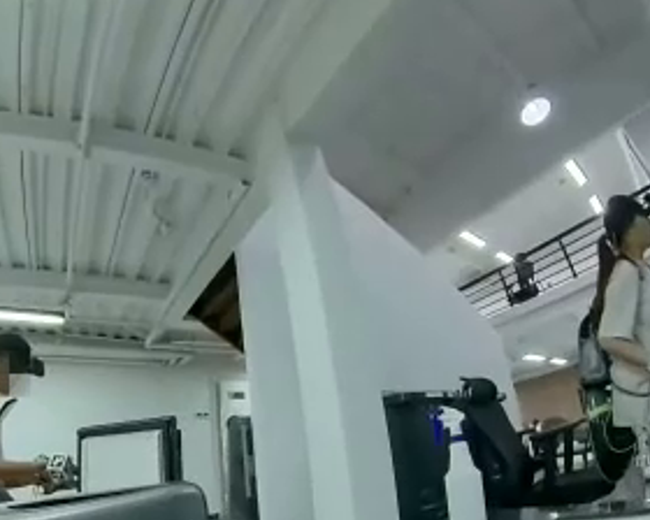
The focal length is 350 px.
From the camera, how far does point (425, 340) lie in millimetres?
3002

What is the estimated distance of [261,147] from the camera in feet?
6.273

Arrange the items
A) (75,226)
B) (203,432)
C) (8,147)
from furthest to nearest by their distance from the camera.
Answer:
1. (203,432)
2. (75,226)
3. (8,147)

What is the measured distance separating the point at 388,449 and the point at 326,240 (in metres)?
0.846

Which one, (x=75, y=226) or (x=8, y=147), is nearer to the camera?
(x=8, y=147)

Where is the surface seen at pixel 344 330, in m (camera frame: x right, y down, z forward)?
(0.077, 0.253, 1.292)

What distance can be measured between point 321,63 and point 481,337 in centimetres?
337.4

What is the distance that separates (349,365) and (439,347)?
214.8cm

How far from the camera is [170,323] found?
3.299 metres

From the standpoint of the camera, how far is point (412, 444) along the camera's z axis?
1439 millimetres

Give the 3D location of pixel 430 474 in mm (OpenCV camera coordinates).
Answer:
(530, 922, 1420)

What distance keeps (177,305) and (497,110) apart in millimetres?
5157

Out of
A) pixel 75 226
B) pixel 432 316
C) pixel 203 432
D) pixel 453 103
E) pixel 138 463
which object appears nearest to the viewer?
pixel 138 463

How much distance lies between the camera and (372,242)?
319.6 centimetres

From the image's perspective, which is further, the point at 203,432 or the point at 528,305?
the point at 528,305

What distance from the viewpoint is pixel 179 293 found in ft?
9.345

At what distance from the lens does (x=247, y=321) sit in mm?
2169

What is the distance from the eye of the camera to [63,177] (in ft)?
5.923

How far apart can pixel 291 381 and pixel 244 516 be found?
86.2cm

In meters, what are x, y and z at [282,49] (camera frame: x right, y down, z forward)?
(-0.153, -0.992, 1.637)

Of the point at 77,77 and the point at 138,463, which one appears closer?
the point at 138,463

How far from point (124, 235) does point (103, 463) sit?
6.715 ft

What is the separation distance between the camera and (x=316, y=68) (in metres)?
1.626
